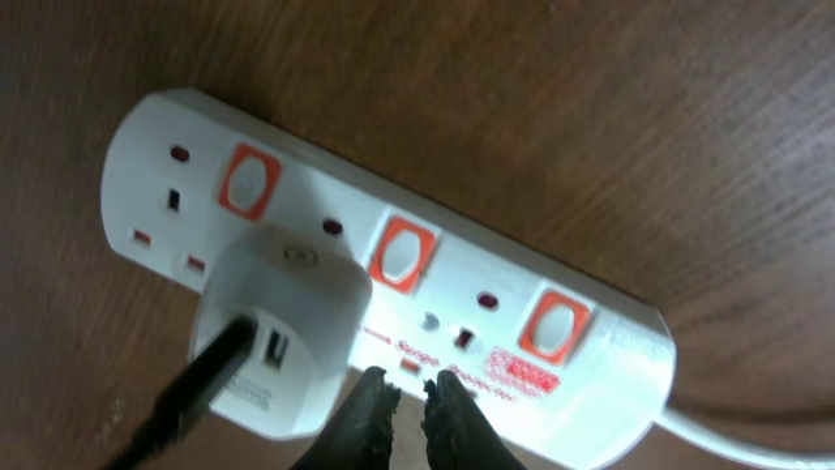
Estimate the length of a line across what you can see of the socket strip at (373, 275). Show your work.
Real span ≈ 20.4 cm
Endpoints: (108, 149), (661, 412)
Span in the image = √((661 − 108)² + (412 − 149)²) = 612 px
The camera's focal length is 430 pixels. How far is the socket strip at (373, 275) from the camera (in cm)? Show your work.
Depth = focal length × real span / span in the image = 430 × 20.4 / 612 = 14.3 cm
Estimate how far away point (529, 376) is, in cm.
14.4
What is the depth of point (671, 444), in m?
0.176
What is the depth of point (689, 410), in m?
0.167
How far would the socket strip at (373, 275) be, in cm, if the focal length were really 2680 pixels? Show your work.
Depth = focal length × real span / span in the image = 2680 × 20.4 / 612 = 89.3 cm
